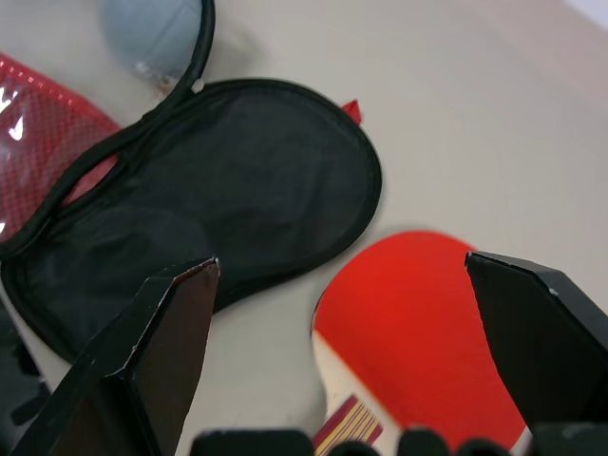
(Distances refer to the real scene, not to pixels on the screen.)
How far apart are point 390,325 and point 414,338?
0.018 meters

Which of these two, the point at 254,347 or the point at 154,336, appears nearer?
the point at 154,336

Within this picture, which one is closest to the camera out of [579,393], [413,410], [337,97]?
[579,393]

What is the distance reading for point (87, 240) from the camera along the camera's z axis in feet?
0.789

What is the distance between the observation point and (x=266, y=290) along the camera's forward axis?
0.829 ft

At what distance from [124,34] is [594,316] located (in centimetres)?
32.7

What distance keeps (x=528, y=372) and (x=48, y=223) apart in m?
0.265

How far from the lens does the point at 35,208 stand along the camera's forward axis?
0.236 metres

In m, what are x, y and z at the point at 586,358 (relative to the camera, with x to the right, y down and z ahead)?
(0.048, 0.022, 0.062)

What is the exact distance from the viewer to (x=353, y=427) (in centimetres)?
21.8

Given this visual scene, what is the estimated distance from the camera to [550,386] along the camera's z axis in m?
0.070

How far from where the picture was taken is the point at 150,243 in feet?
0.810

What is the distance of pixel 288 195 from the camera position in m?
0.285

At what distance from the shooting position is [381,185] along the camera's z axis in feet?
1.014

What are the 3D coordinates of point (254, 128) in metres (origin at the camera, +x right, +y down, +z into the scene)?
(-0.037, -0.082, 0.306)

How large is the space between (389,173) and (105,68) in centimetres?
25.1

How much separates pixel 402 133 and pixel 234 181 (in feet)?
0.556

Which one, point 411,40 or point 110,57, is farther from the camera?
point 411,40

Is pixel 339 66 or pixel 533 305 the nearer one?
pixel 533 305

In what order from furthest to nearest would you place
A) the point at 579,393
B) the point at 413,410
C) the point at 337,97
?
the point at 337,97, the point at 413,410, the point at 579,393

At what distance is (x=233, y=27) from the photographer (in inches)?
14.48

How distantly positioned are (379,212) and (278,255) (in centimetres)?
9.4

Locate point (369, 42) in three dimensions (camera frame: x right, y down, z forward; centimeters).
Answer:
(7.6, -20.3, 40.4)
